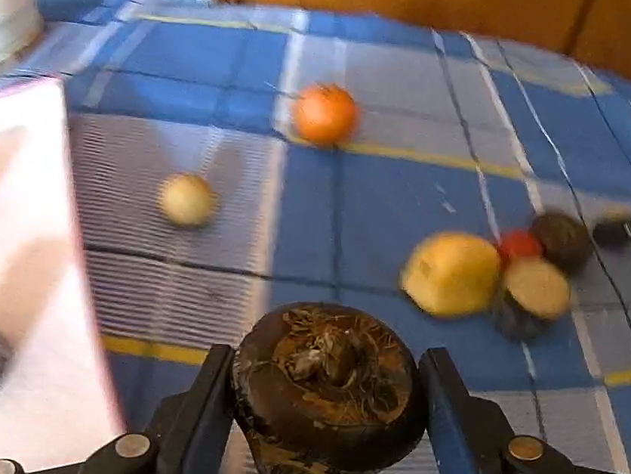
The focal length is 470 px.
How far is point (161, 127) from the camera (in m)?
0.276
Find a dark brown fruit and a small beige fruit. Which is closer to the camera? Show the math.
Dark brown fruit: at (328, 391), depth ≈ 9.4 cm
Small beige fruit: at (186, 196), depth ≈ 21.6 cm
Depths: 9.4 < 21.6
Closer: dark brown fruit
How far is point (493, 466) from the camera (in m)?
0.068
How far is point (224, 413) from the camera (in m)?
0.096
